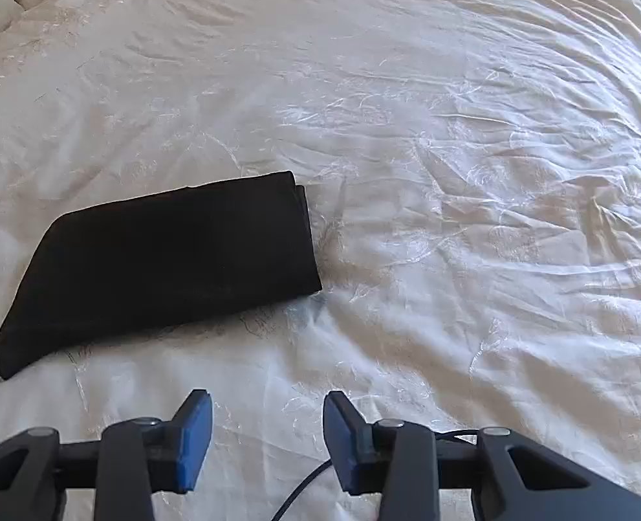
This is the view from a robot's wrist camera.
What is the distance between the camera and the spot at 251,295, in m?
I'd say 0.403 m.
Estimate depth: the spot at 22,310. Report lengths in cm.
It's roughly 40.4 cm from the lens.
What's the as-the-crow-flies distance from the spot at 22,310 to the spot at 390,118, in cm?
It comes to 48.7 cm.
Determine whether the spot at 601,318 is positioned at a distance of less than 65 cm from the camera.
yes
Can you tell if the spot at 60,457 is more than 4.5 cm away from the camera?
yes
